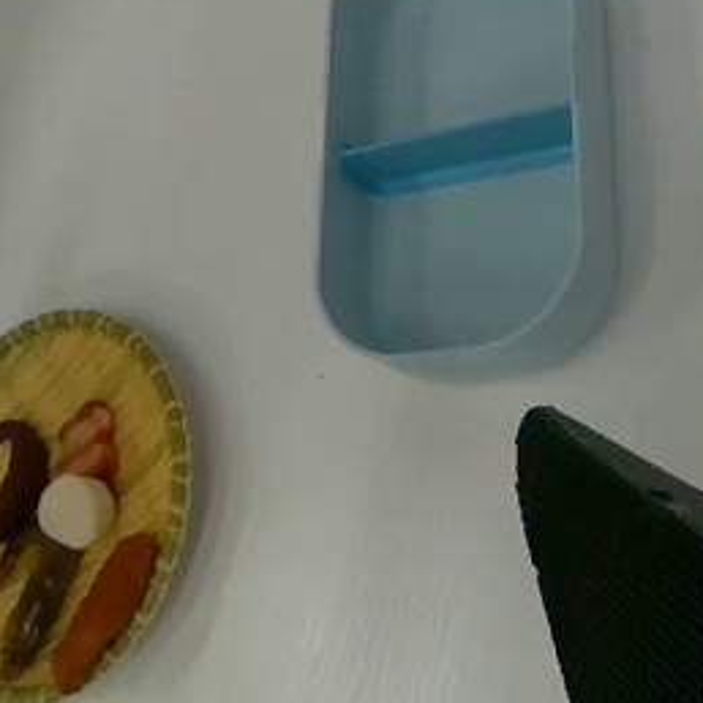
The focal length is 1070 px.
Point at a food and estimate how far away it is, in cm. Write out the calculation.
Pixel: (121, 584)
Edges: (63, 687), (150, 535)
Span in pixels = sqrt((150 - 63)^2 + (687 - 535)^2) = 175 px
True span ≈ 6.8 cm
Depth = focal length * true span / span in pixels = 1070 * 6.8 / 175 = 41.6 cm
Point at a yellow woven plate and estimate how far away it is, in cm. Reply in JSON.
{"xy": [55, 363], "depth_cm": 51.6}
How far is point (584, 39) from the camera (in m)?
0.377
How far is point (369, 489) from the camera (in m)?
0.406
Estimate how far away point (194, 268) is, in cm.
49.9
